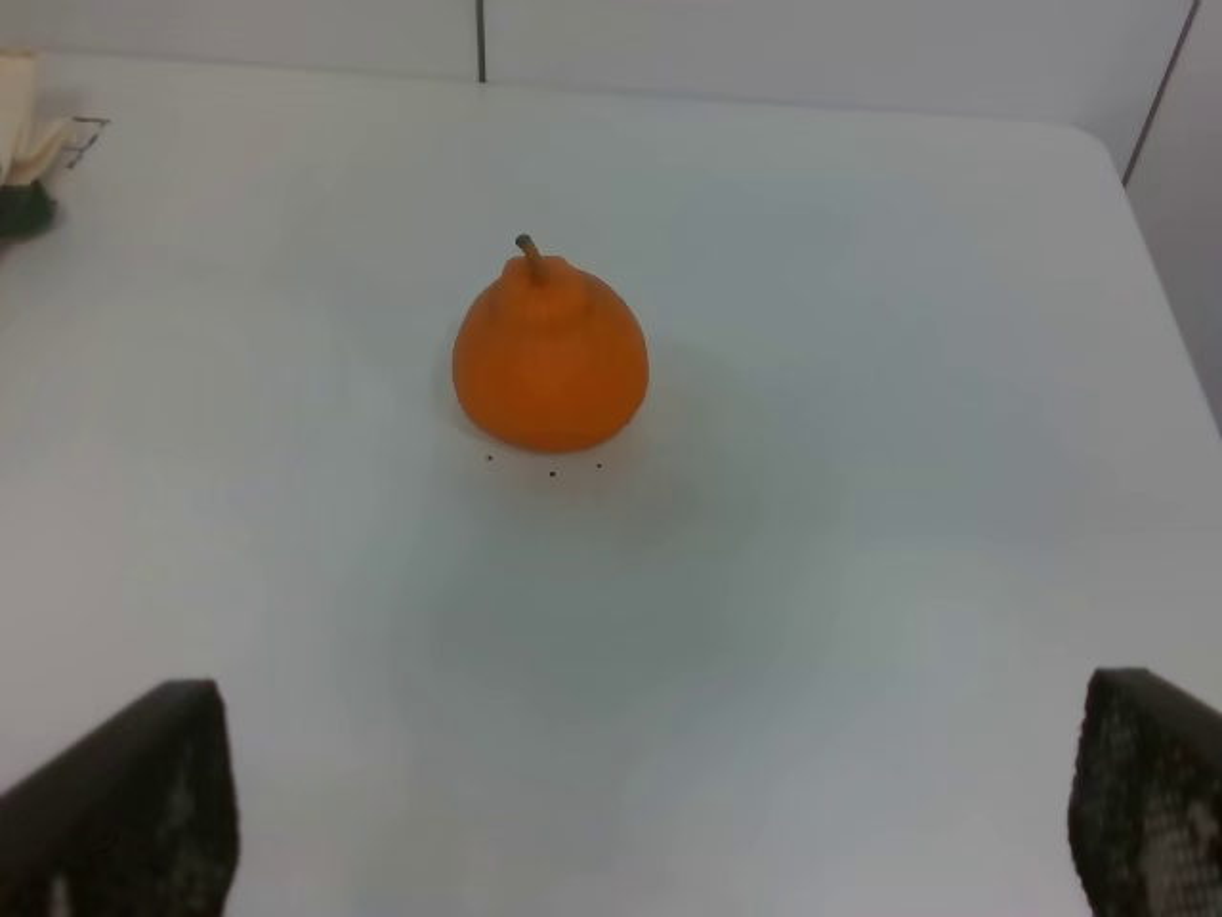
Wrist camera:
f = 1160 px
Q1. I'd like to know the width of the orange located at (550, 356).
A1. 81 mm

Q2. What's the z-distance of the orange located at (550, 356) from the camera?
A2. 458 mm

